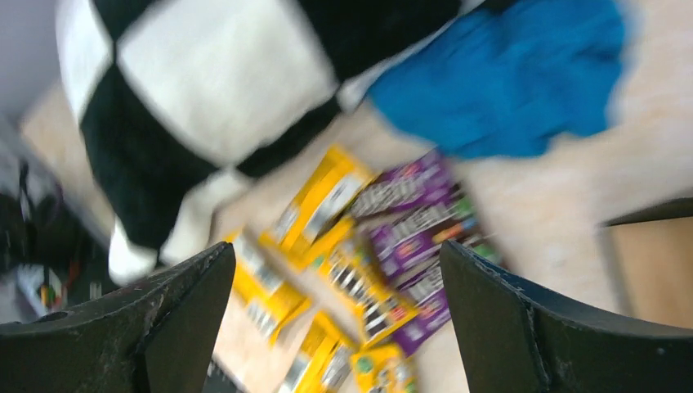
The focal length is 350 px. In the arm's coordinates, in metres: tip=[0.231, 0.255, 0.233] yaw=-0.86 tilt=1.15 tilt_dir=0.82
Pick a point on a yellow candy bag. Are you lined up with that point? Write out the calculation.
Yellow candy bag: pixel (275, 302)
Spot straight below the gripper: (388, 276)
Gap right in the picture: about -0.119 m
Gap up in the picture: about -0.026 m
Picture right, in the arm's axes = (cos(yaw), sin(yaw)) = (cos(-0.86), sin(-0.86)) = (0.652, -0.758)
Picture up, in the arm's axes = (-sin(yaw), cos(yaw)) = (0.758, 0.652)
Move = gap right * picture right + gap up * picture up = -0.119 * (0.652, -0.758) + (-0.026) * (0.758, 0.652) = (-0.097, 0.073) m
New position = tip + move = (0.231, 0.255) + (-0.097, 0.073) = (0.134, 0.328) m
Length of the move = sqrt((-0.097)^2 + 0.073^2) = 0.121 m
Lined up (within 0.02 m)? 0.121 >= 0.02, so no
